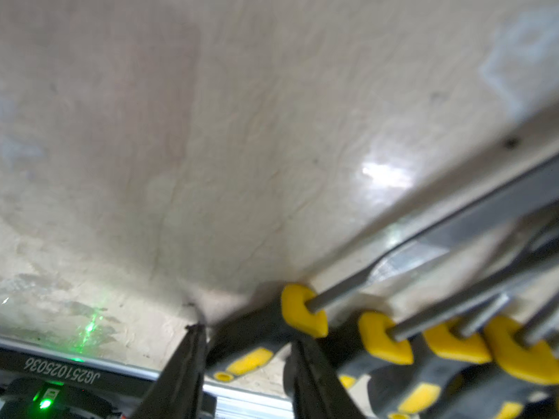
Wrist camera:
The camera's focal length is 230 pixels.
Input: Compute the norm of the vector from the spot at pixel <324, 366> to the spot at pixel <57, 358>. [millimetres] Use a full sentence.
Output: The direct distance between the spot at pixel <324, 366> and the spot at pixel <57, 358> works out to 163 millimetres.
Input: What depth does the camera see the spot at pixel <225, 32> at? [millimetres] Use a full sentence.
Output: The distance from the camera to the spot at pixel <225, 32> comes out to 37 millimetres.
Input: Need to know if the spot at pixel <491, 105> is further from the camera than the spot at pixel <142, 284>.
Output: No.
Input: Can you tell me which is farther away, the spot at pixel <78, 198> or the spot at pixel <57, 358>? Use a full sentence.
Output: Of the spot at pixel <78, 198> and the spot at pixel <57, 358>, the one sitting further away is the spot at pixel <57, 358>.
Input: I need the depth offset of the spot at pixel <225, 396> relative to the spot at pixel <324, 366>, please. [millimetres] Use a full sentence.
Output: Relative to the camera, the spot at pixel <225, 396> is deeper than the spot at pixel <324, 366> by 77 millimetres.
